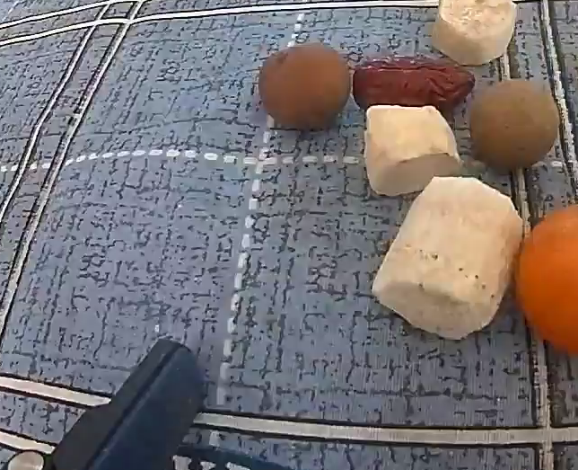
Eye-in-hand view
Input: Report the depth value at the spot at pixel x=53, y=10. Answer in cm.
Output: I'd say 22.2 cm.
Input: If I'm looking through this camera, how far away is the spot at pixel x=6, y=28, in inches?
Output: That's 8.8 in.
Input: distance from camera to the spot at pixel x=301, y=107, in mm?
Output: Looks like 142 mm.
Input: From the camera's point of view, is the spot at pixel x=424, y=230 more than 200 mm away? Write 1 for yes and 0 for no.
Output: 0
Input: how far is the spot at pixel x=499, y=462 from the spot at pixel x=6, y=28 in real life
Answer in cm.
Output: Best guess: 25.7 cm.
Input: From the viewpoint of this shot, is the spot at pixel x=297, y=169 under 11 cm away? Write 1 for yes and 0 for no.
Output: 0
